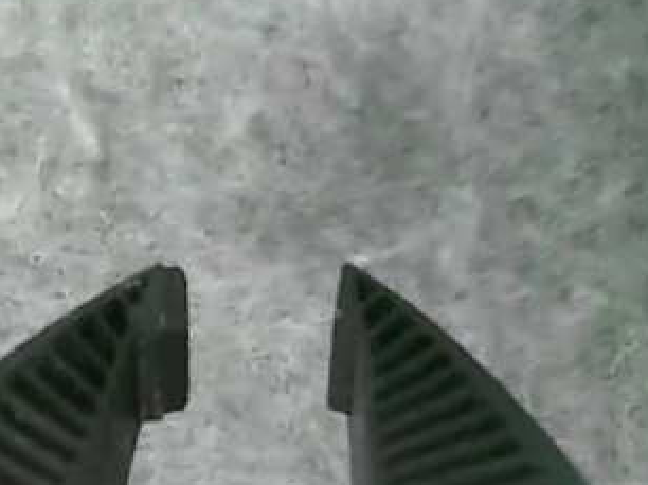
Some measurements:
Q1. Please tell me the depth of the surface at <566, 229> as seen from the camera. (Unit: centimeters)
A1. 16.5 centimeters

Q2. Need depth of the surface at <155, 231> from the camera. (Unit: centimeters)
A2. 15.5 centimeters

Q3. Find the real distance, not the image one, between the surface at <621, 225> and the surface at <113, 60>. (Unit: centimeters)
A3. 8.7 centimeters

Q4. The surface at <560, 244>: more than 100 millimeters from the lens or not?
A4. yes

